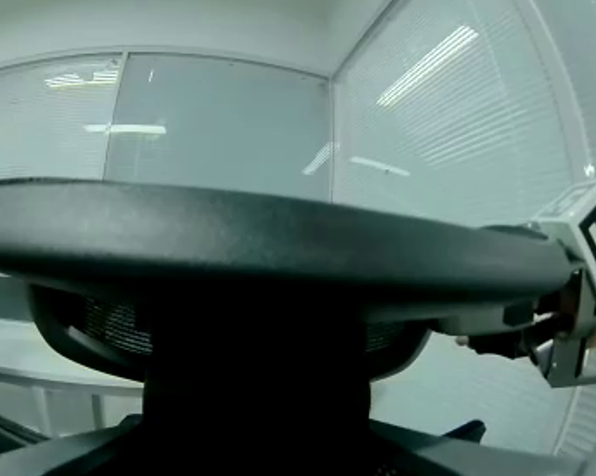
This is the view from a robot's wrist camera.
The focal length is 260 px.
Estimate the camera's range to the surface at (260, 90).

152.9 centimetres

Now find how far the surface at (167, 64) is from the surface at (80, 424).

218.5 centimetres

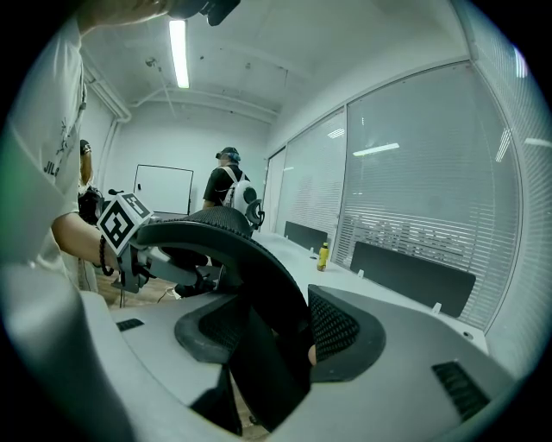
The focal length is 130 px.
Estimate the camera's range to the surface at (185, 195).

225.0 centimetres

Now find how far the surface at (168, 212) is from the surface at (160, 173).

79.6 centimetres

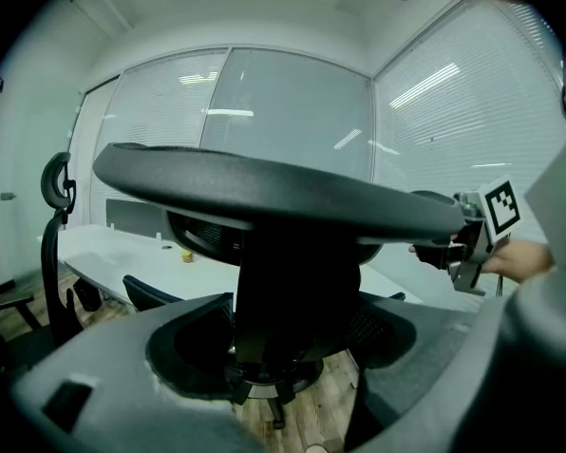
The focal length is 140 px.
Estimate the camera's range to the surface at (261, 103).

81.0 centimetres

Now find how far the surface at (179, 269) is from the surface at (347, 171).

117.5 centimetres

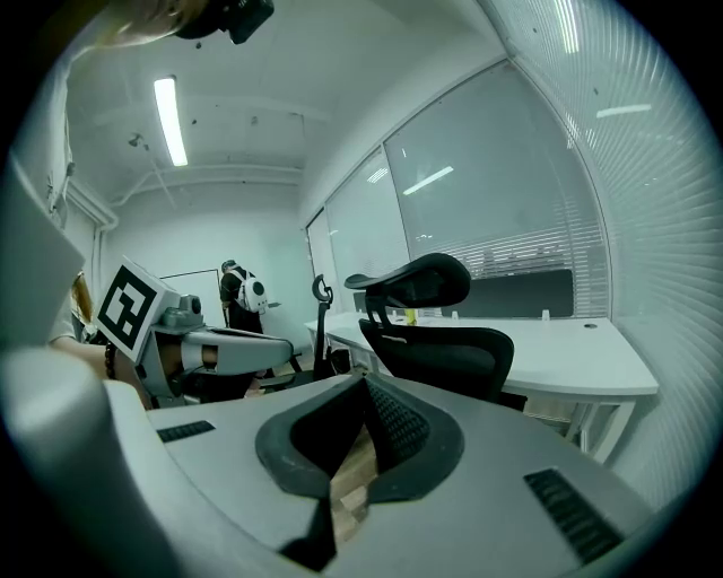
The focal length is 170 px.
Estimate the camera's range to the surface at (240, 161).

217.8 centimetres

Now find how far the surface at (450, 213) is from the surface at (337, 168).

170.5 centimetres

